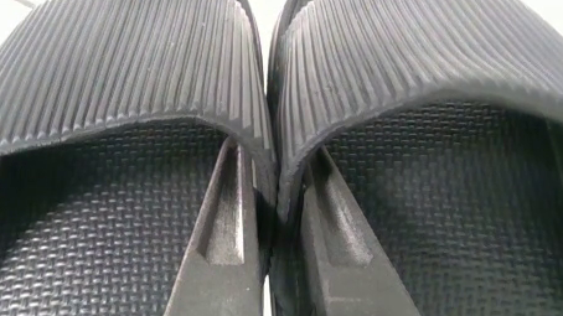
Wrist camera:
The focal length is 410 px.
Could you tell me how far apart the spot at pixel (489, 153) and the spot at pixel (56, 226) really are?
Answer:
18.8cm
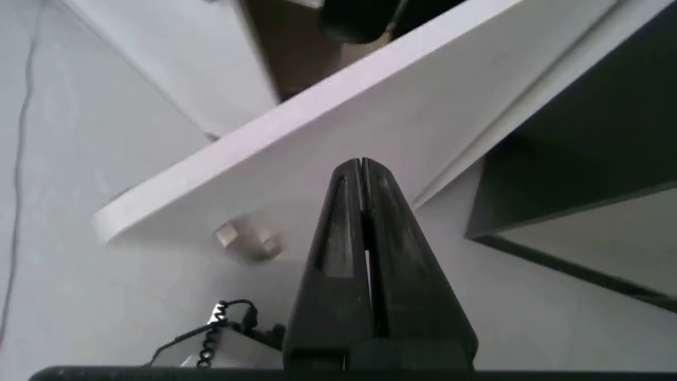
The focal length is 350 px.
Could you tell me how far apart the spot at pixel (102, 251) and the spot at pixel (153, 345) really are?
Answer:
26.7cm
